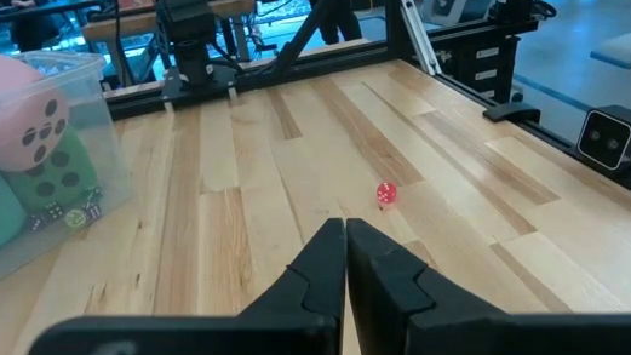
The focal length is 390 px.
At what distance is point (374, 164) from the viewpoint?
420 mm

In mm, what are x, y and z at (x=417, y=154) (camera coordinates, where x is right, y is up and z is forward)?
(110, 25, 424)

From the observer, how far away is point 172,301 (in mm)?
297

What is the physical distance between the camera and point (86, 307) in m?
0.304

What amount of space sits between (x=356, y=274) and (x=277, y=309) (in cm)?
3.3

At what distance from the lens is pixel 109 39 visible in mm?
1714

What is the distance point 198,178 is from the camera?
1.468ft

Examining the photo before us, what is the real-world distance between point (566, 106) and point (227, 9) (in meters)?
1.828

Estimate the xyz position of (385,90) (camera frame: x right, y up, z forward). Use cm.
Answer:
(10.5, 13.1, 58.7)

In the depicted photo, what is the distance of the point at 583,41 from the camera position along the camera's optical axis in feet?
9.450

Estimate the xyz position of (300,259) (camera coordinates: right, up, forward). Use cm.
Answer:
(-0.3, -1.6, 7.9)

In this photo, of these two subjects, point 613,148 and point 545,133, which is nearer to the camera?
point 613,148

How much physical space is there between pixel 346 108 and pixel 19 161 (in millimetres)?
382

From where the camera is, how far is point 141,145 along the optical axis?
544 millimetres

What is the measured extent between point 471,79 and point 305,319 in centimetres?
79.8

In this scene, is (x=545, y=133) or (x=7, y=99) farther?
(x=545, y=133)

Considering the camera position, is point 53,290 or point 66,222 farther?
point 66,222

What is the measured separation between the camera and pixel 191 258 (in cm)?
33.4

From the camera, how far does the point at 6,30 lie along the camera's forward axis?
3.595 meters

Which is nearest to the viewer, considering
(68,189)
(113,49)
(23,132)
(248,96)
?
(23,132)

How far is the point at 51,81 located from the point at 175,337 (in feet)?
1.213

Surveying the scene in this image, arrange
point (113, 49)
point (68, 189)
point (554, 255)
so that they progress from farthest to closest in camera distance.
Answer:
point (113, 49) > point (68, 189) > point (554, 255)

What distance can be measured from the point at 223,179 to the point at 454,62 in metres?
0.510
